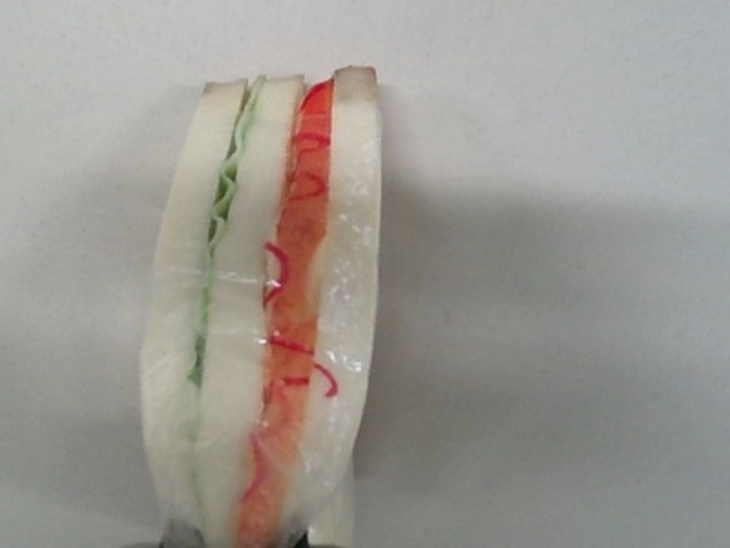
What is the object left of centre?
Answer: It is a sandwich, which looks like a toy or model.
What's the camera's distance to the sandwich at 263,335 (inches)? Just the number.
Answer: 5.4
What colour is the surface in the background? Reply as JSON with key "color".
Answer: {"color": "grey"}
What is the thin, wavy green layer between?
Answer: Two white bread slices
